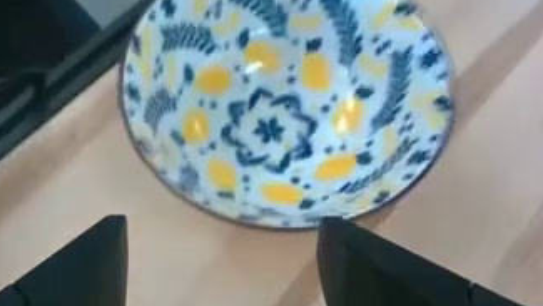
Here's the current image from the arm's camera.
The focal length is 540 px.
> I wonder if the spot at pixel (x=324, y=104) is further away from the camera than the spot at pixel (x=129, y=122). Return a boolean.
True
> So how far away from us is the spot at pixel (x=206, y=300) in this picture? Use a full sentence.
The distance from the camera to the spot at pixel (x=206, y=300) comes out to 8.4 in.
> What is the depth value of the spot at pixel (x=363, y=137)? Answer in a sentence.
Seen from the camera, the spot at pixel (x=363, y=137) lies at a depth of 9.1 in.
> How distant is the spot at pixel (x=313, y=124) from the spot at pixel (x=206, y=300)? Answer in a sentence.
Measured in 3D, the distance from the spot at pixel (x=206, y=300) to the spot at pixel (x=313, y=124) is 3.5 in.
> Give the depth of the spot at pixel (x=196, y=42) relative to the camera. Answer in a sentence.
By my estimate, the spot at pixel (x=196, y=42) is 9.2 in from the camera.
